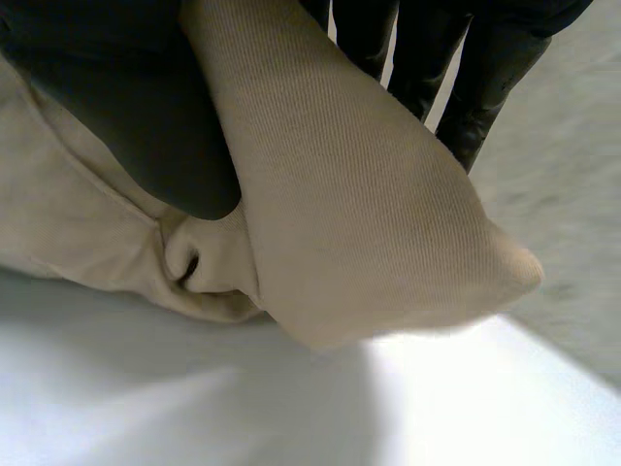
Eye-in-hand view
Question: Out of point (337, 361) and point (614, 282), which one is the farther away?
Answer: Point (614, 282) is the more distant one.

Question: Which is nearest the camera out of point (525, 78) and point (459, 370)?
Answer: Point (459, 370) is closer.

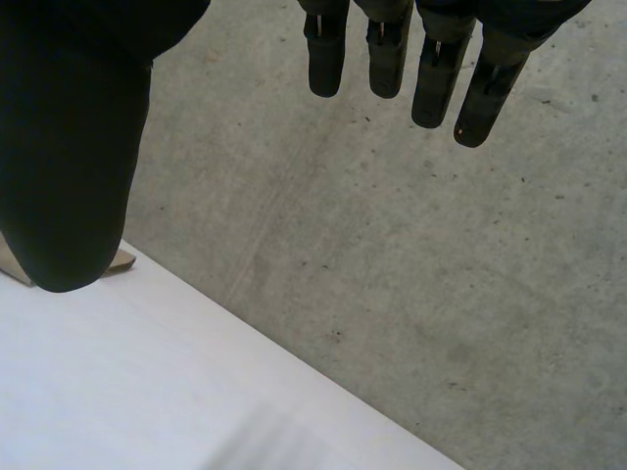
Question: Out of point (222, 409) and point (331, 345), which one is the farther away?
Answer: Point (331, 345) is the more distant one.

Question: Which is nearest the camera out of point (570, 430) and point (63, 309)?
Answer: Point (63, 309) is closer.

